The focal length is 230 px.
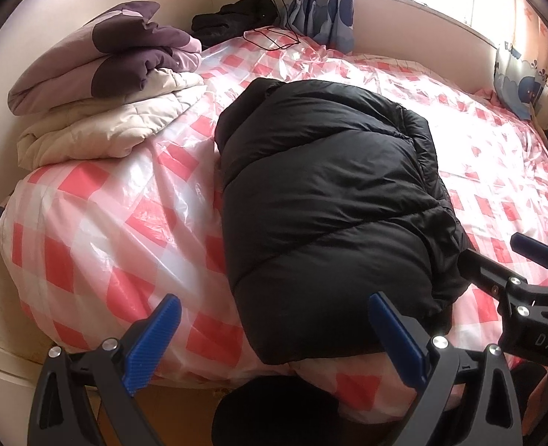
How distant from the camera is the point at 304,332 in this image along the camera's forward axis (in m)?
0.124

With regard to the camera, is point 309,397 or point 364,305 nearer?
point 364,305

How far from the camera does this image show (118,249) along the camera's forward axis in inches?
7.70

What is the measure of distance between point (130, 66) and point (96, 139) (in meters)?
0.102

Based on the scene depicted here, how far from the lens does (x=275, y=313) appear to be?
0.441ft

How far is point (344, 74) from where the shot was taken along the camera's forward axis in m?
0.582

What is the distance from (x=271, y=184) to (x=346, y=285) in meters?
0.098

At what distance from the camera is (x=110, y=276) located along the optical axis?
0.182 meters

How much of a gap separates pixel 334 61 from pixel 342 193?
2.253ft

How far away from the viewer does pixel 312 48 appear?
0.643m

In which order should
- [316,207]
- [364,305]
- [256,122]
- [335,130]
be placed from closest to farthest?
[364,305] → [316,207] → [335,130] → [256,122]

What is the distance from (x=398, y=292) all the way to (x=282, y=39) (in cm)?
82.0

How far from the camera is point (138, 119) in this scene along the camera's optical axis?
0.753 feet

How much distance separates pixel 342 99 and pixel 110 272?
312 mm

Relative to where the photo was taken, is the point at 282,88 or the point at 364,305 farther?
the point at 282,88

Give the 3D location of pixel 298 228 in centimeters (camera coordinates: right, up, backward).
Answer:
(1.6, -0.4, -15.4)

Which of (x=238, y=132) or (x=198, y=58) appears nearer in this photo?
(x=238, y=132)

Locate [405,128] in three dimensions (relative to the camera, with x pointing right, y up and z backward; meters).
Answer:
(0.162, 0.118, -0.231)

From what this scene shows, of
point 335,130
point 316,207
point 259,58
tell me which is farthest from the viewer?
point 259,58

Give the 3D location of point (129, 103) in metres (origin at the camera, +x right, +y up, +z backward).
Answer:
(-0.199, 0.167, -0.236)

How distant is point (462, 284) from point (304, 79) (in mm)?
627

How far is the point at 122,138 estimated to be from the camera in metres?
0.210

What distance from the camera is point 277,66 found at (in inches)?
22.40
